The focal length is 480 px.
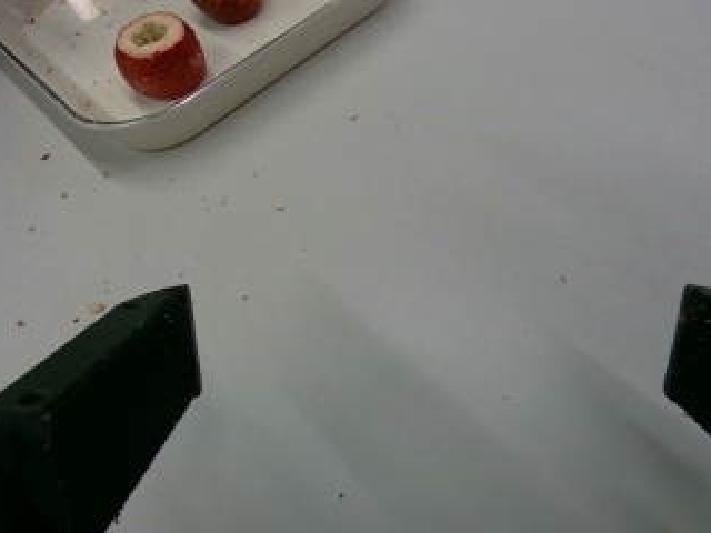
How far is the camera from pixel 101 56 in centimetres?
21.0

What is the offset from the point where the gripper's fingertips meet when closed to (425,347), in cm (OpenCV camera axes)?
(0.2, 1.4, 1.1)

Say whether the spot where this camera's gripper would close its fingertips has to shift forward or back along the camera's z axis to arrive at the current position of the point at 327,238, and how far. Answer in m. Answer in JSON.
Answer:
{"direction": "forward", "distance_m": 0.034}

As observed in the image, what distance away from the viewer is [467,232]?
0.456ft

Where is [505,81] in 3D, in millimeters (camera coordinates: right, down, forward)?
(54, -67, 170)

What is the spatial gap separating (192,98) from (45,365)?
119mm

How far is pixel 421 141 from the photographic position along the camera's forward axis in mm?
161

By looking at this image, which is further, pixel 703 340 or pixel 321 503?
pixel 321 503

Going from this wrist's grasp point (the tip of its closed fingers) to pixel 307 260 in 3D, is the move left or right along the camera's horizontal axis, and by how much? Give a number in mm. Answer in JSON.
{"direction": "left", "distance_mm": 30}

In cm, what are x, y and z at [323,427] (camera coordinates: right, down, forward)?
(-0.8, 3.9, 11.7)

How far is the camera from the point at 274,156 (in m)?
0.168

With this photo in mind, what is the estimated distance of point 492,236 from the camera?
0.137 m

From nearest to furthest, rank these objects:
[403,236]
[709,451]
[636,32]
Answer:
[709,451] → [403,236] → [636,32]

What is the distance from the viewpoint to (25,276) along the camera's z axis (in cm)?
15.7

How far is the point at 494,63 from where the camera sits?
176 mm

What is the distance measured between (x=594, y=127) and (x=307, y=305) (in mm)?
108

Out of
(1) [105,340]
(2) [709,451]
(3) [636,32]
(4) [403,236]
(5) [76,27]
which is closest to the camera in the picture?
(1) [105,340]

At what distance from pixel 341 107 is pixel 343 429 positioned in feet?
0.373

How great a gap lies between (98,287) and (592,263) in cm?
14.3

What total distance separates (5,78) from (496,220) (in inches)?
8.62

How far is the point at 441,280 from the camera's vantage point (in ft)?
0.434

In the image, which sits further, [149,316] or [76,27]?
[76,27]

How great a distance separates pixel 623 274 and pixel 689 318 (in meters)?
0.050

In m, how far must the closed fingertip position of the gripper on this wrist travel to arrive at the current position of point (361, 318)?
0.025

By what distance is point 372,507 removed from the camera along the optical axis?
0.346 feet

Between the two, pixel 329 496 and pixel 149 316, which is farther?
pixel 329 496

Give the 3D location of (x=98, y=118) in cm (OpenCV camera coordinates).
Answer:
(-9.7, -5.6, 18.8)
